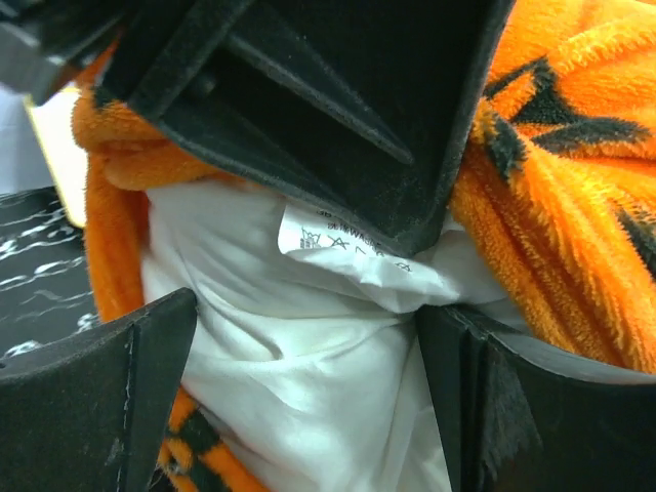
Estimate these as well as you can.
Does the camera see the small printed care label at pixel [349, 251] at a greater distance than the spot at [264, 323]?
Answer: Nope
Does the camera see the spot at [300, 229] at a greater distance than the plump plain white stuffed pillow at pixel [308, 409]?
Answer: Nope
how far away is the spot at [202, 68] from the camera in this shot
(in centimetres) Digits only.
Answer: 6.9
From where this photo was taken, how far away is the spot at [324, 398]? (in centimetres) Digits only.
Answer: 12.6
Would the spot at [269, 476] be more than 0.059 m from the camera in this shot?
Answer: Yep
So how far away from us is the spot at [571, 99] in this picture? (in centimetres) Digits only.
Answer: 11.3
